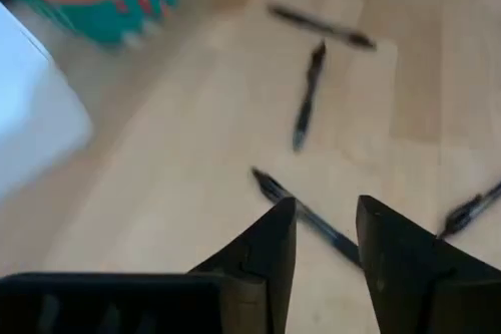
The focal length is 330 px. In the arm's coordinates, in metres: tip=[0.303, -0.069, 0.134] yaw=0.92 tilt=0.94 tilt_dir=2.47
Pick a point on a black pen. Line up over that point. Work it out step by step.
Black pen: at (463, 215)
Spot straight below the gripper: (304, 298)
Offset right in the picture: about 0.124 m
Offset up in the picture: about 0.060 m
Picture right, in the arm's axes = (cos(yaw), sin(yaw)) = (cos(0.92), sin(0.92)) = (0.606, 0.796)
Picture up, in the arm's axes = (-sin(yaw), cos(yaw)) = (-0.796, 0.606)
Move = offset right * picture right + offset up * picture up = 0.124 * (0.606, 0.796) + 0.060 * (-0.796, 0.606) = (0.027, 0.135) m
New position = tip + move = (0.303, -0.069) + (0.027, 0.135) = (0.330, 0.066) m
Length of the move = sqrt(0.027^2 + 0.135^2) = 0.138 m
Lined up before moving (within 0.02 m)? 0.138 >= 0.02, so no
